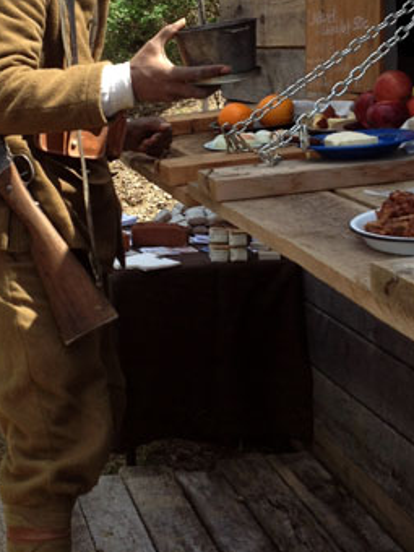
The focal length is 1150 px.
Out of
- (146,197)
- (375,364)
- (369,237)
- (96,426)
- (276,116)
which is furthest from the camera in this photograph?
(146,197)

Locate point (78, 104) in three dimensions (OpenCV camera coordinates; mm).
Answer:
(-282, -376, 2488)

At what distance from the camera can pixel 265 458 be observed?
197 inches

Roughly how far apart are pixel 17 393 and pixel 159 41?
0.95 meters

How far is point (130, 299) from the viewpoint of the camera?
4.90 m

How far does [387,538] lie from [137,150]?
176 cm

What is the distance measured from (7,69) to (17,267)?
56 cm

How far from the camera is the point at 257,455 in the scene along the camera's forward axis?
5.04 metres

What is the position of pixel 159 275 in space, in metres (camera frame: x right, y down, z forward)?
(-0.20, -0.01, 4.93)

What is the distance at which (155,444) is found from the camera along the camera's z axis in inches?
220

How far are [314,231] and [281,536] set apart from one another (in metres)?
2.15

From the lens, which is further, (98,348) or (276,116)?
(276,116)

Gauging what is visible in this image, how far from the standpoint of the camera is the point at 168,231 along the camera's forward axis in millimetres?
5488

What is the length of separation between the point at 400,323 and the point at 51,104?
102cm

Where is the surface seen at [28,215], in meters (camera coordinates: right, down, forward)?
(-0.43, -0.15, 2.75)

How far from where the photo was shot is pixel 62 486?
9.52 feet

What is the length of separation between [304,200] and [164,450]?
297 cm

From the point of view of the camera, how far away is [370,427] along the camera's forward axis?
439cm

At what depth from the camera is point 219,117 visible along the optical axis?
3779 millimetres

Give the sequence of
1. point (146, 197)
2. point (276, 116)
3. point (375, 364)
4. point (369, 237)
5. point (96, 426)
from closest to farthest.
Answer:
point (369, 237) → point (96, 426) → point (276, 116) → point (375, 364) → point (146, 197)

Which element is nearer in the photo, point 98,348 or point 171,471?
point 98,348

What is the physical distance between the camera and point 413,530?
409 centimetres
